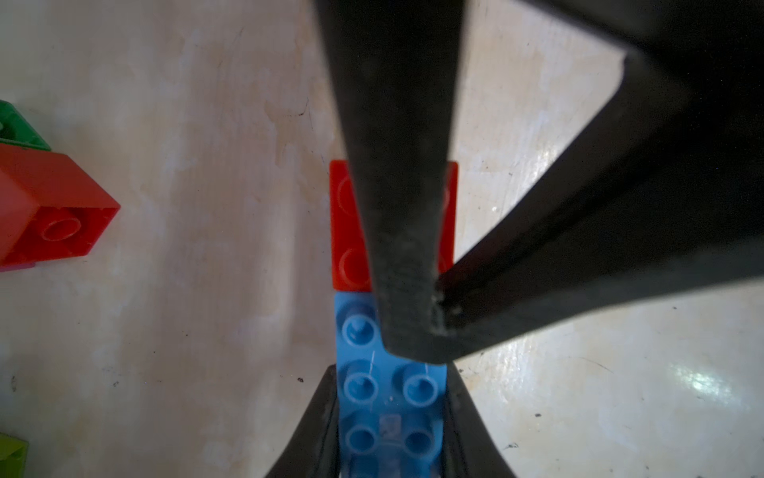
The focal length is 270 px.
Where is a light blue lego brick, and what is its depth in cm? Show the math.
Pixel: (391, 390)
Opposite edges: (337, 386), (445, 383)
Size in the image = √((445 − 337)² + (386 − 383)²) = 108 px
True size ≈ 2.9 cm
Depth = focal length × true size ÷ size in the image = 270 × 2.9 ÷ 108 = 7.2 cm
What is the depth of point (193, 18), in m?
0.13
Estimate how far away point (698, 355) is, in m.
0.13
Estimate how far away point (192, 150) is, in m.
0.13
